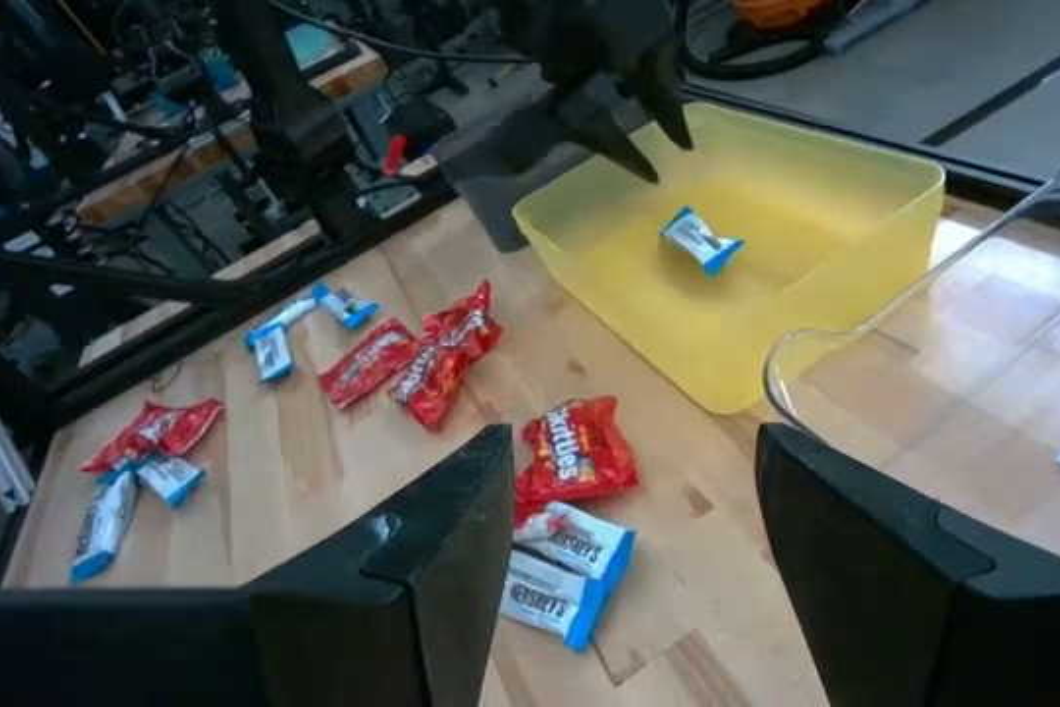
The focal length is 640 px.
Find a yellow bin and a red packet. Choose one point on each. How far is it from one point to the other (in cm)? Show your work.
Yellow bin: at (827, 199), depth ~ 44.6 cm
Red packet: at (387, 346), depth ~ 48.2 cm
Difference across the image ~ 33.5 cm
Depth difference = 48.2 - 44.6 = 3.6 cm
Straight-line distance = sqrt(difference across the image**2 + depth difference**2) = sqrt(33.5**2 + 3.6**2) = 33.7 cm
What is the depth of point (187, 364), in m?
0.56
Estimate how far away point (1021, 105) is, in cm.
181.9
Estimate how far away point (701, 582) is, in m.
0.29
